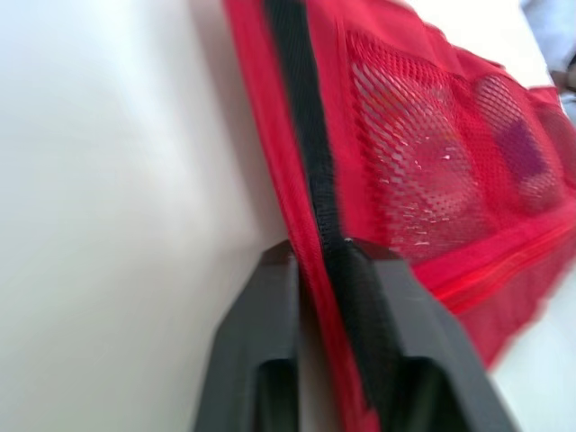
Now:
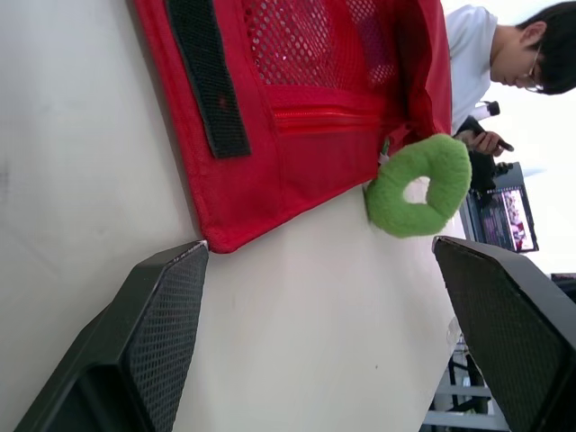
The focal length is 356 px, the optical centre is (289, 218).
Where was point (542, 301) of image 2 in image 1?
on the gripper
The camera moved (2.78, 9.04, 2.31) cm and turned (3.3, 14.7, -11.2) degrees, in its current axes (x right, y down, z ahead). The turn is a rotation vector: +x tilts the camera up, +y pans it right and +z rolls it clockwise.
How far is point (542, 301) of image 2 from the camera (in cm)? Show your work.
Match in image 1: it moves with the camera, so can't triangulate
Estimated depth ≈ 6.2 cm
